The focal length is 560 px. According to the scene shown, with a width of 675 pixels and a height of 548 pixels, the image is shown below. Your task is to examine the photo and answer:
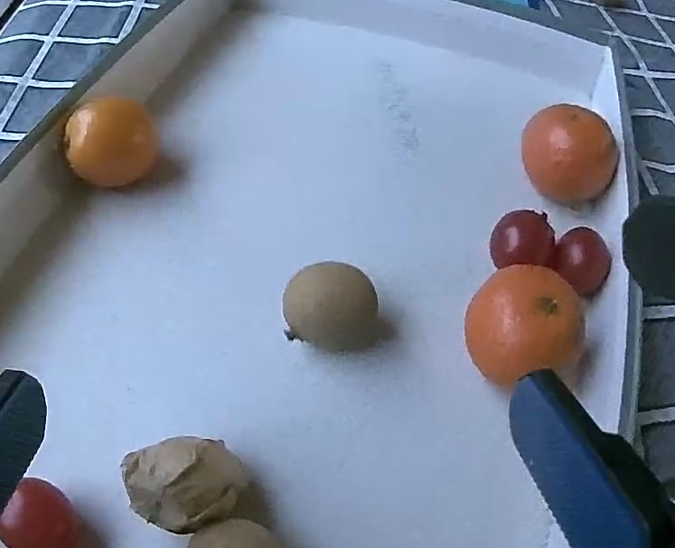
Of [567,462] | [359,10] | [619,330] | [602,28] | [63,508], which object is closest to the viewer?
[567,462]

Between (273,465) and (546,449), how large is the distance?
81 mm

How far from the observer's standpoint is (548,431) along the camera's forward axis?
9.3cm

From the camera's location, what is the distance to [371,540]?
139mm

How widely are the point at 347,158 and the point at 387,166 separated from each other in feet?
0.053

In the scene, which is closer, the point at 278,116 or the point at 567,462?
the point at 567,462

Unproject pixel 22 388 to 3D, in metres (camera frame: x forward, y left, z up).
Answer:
(0.091, 0.058, -0.023)

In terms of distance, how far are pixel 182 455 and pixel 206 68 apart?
188 mm

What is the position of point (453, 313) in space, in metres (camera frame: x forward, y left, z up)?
(0.180, -0.038, -0.013)

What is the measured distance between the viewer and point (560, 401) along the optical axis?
93 mm

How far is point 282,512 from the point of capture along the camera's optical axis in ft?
0.466

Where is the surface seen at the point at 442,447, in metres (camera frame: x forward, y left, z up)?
(0.155, -0.031, -0.051)

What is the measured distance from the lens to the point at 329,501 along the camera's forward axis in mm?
144

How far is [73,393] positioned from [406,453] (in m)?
0.101

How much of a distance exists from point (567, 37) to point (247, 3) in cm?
17.1

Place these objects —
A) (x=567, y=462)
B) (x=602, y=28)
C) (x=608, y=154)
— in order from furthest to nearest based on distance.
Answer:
(x=602, y=28), (x=608, y=154), (x=567, y=462)

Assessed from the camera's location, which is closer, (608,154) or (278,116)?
(608,154)

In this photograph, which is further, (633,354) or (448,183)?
(448,183)

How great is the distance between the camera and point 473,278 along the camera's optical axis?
18.8cm

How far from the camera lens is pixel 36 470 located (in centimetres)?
14.0

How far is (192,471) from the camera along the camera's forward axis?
0.401 ft

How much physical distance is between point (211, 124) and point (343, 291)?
0.111m

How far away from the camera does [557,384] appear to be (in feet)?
0.322
